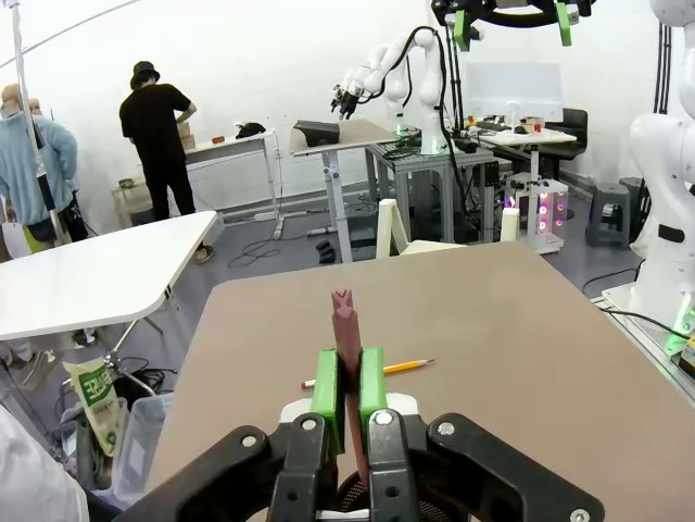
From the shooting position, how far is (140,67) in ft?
7.382

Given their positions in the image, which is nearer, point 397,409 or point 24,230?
point 397,409

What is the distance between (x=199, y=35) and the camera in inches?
119.44

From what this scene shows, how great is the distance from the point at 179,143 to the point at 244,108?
1.021m

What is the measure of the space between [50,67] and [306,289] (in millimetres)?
4412

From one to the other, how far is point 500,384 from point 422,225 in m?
2.315

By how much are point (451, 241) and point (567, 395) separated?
202.8 centimetres

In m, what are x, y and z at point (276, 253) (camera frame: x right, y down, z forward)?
(-0.560, -0.137, 3.011)

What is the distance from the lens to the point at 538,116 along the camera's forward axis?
2029mm

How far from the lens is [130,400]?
1.606m

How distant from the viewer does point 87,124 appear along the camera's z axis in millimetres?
3269

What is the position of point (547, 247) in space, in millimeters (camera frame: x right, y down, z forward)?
(1343, -163, 2427)

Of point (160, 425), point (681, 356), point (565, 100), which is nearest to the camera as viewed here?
point (681, 356)

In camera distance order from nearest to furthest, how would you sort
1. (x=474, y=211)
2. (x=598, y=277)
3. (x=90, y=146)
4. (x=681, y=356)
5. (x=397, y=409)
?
(x=397, y=409), (x=681, y=356), (x=598, y=277), (x=474, y=211), (x=90, y=146)

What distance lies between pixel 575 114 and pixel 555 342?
9.759 feet

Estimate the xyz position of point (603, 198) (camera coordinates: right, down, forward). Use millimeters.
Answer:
(1773, -509, 2320)

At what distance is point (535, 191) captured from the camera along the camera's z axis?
7.470ft

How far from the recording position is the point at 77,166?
11.326ft

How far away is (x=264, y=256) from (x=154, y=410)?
1.701m

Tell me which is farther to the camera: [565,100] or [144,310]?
[565,100]

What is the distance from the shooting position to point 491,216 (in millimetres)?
2322

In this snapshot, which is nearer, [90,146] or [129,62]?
[129,62]

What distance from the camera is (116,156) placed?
11.403 ft
